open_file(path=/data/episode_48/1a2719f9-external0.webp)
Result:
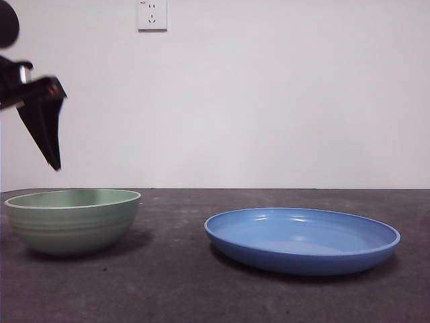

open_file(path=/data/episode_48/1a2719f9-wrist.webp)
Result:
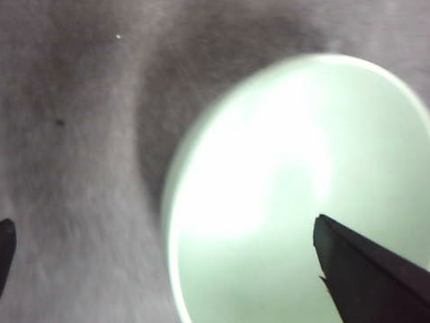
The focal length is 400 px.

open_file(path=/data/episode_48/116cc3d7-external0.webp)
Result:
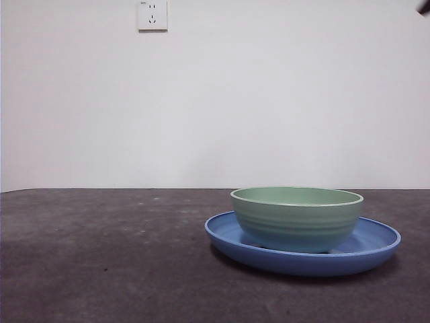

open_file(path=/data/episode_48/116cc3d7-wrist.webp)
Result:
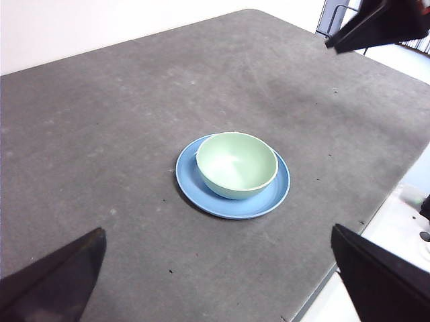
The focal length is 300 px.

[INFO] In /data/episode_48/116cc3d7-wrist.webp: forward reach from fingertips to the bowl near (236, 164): 42 cm
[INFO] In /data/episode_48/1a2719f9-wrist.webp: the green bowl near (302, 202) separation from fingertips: 12 cm
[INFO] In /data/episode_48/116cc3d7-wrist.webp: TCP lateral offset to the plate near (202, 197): 3 cm left
